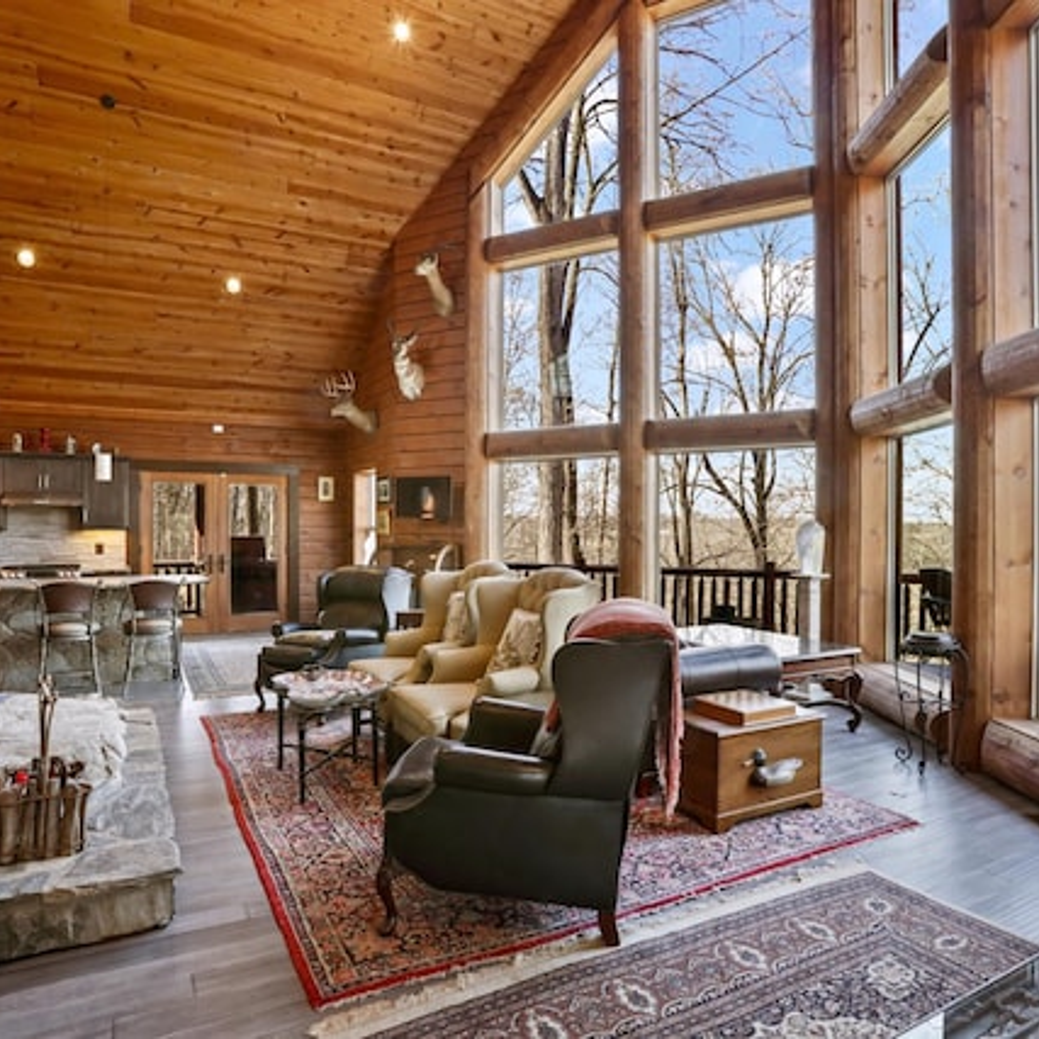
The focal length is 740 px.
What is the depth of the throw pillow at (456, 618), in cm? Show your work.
Opposite edges: (458, 590), (455, 645)
Real span ~ 34.6 cm
Span in pixels = sqrt((458 - 455)**2 + (645 - 590)**2) = 55 px
Distance from the camera = focal length * real span / span in pixels = 740 * 34.6 / 55 = 465.5 cm
